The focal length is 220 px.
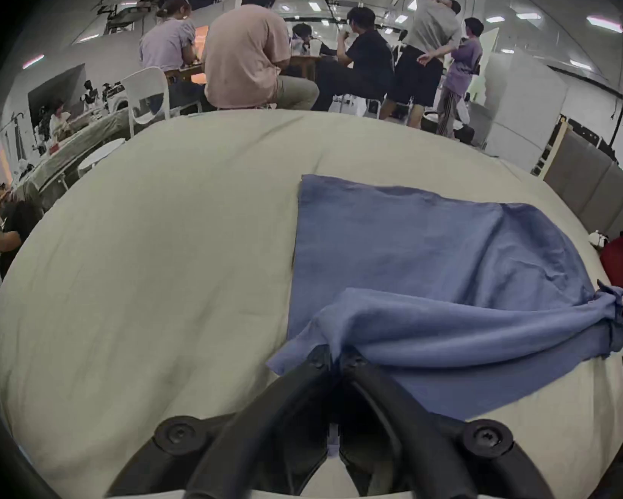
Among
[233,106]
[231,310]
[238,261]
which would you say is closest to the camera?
[231,310]

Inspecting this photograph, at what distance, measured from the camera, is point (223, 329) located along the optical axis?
0.167 metres

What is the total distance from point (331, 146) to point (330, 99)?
153.6cm

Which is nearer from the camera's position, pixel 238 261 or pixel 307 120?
pixel 238 261

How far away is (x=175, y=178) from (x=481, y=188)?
26.04 inches

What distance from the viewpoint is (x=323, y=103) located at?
161.9 centimetres

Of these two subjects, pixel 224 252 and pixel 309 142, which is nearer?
pixel 224 252

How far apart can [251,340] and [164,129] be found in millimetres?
875

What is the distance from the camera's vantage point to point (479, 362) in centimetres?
12.6

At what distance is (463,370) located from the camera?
5.10 inches

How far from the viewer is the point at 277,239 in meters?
0.242

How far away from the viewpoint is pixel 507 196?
40.0 cm

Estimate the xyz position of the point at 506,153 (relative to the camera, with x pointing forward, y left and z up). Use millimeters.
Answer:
(1957, -2638, 1386)

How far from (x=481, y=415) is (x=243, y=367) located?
0.201 meters

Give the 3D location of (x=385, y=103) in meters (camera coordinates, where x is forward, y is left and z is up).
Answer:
(1.701, -0.675, 1.419)

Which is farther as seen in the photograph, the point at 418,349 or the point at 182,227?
the point at 182,227

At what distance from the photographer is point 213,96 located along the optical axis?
37.84 inches

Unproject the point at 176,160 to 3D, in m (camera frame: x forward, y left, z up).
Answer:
(0.404, 0.306, 0.200)

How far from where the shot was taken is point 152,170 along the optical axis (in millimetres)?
378

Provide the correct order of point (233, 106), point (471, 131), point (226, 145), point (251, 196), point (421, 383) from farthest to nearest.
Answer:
point (471, 131)
point (233, 106)
point (226, 145)
point (251, 196)
point (421, 383)

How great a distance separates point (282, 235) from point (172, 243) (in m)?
0.138

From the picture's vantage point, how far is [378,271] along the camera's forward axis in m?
0.210

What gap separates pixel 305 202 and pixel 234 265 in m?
0.128
